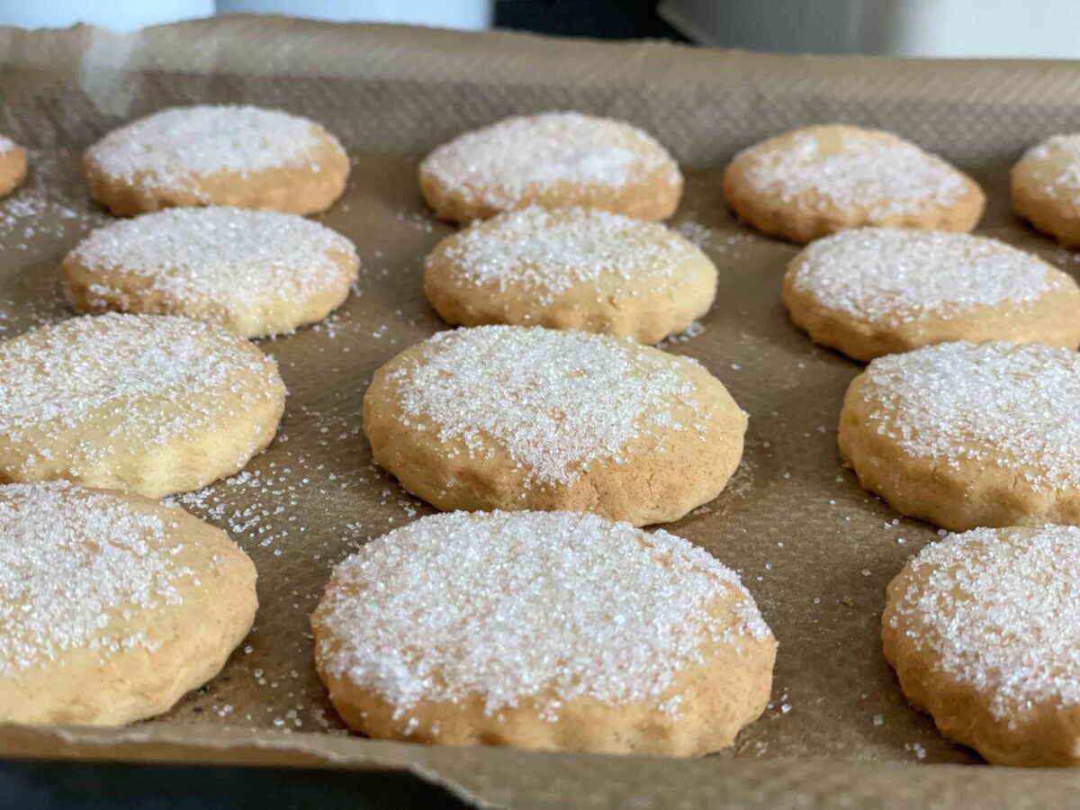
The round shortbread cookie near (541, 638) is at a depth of 9.3 inches.
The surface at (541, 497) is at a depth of 10.7 inches.
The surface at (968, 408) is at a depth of 11.3 inches.
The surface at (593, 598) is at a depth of 9.5 inches.
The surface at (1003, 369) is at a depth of 11.8 inches.
